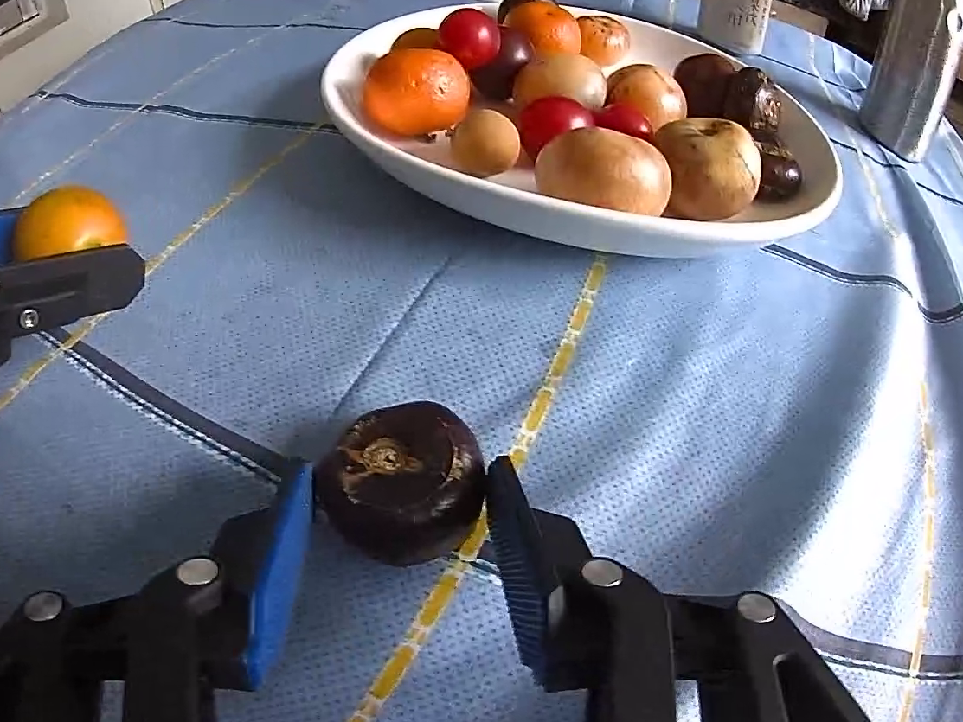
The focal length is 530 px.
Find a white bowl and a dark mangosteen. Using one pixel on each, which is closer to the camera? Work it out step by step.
White bowl: at (571, 233), depth ≈ 15.7 cm
Dark mangosteen: at (402, 480), depth ≈ 11.3 cm
Compare the depths: 11.3 < 15.7
Closer to the camera: dark mangosteen
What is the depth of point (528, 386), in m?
0.153
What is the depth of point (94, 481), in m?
0.138
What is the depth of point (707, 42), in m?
0.361
